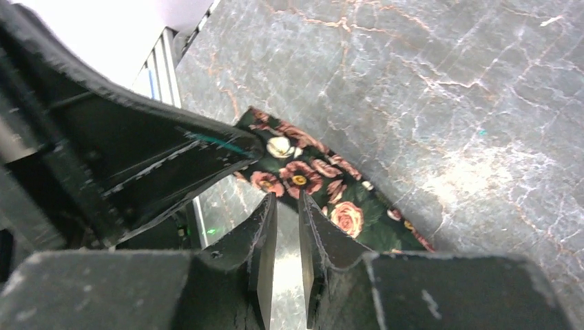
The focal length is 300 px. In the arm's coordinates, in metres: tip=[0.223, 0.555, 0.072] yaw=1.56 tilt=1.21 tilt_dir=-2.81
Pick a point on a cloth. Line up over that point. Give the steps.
Cloth: at (301, 165)
Spot straight below the gripper: (334, 203)
Gap right in the image ~ -0.005 m
Gap up in the image ~ 0.021 m
Image right, in the arm's axes = (cos(yaw), sin(yaw)) = (cos(1.56), sin(1.56)) = (0.011, 1.000)
Image up, in the arm's axes = (-sin(yaw), cos(yaw)) = (-1.000, 0.011)
Move = gap right * image right + gap up * image up = -0.005 * (0.011, 1.000) + 0.021 * (-1.000, 0.011) = (-0.021, -0.005) m
New position = tip + move = (0.223, 0.555) + (-0.021, -0.005) = (0.202, 0.550) m
Length of the move = sqrt((-0.021)**2 + (-0.005)**2) = 0.022 m
Already lined up (within 0.02 m)? 0.022 >= 0.02, so no
